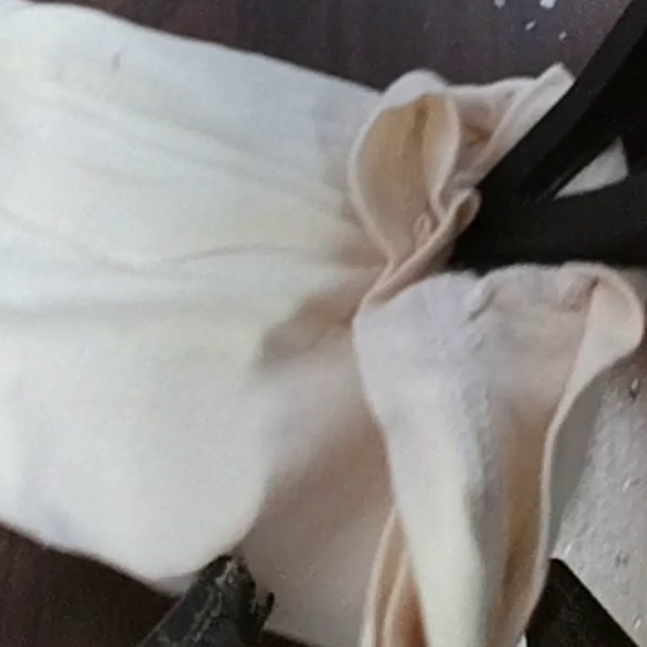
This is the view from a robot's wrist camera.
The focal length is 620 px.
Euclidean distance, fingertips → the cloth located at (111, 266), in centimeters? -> 7.7 cm
